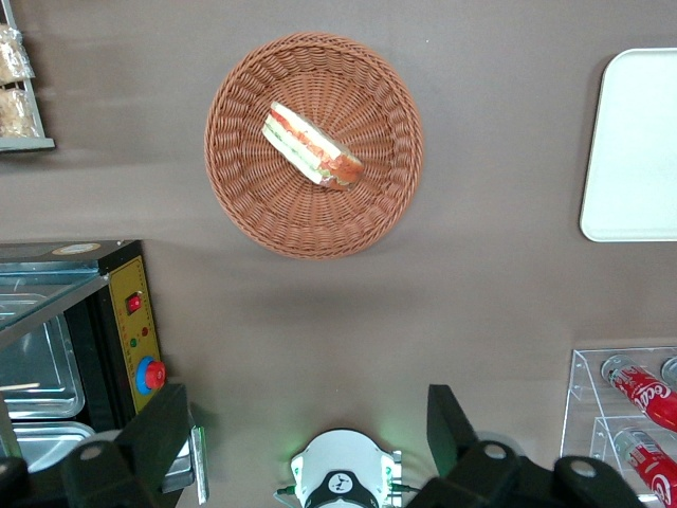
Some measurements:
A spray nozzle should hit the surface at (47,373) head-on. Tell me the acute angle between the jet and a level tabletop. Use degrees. 85°
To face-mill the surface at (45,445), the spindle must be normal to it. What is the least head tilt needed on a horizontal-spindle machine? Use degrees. 85°
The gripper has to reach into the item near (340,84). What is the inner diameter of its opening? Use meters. 0.272 m
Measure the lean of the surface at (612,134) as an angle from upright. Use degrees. 90°
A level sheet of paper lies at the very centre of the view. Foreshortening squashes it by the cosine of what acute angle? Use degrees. 16°
